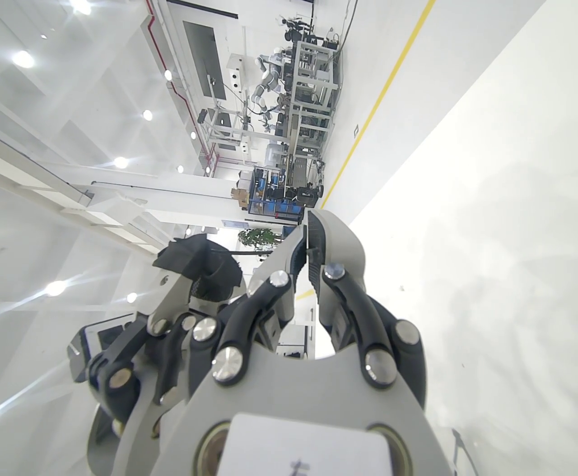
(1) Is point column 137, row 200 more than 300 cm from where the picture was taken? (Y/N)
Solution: Y
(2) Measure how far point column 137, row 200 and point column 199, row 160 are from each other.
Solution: Roughly 366.2 cm
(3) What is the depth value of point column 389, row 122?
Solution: Roughly 172.0 cm
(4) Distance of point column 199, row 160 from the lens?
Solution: Roughly 874.3 cm
